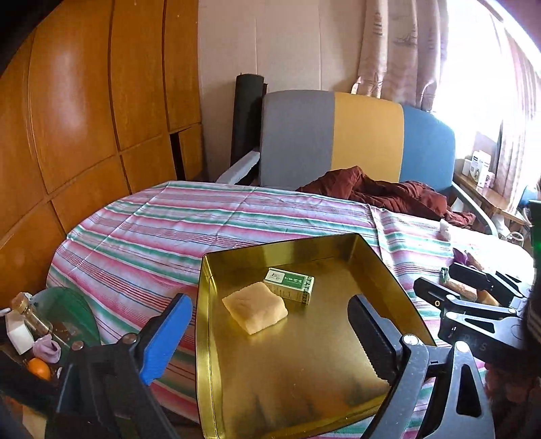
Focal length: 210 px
In this image, the depth of the small green box at pixel (289, 284) is roughly 12 inches.
In this photo, of the pale yellow pastry at pixel (255, 311) and the maroon garment at pixel (379, 192), the more distant one is the maroon garment.
The distance of the striped cloth at pixel (169, 230) from the maroon garment at pixel (379, 192) is about 26 inches.
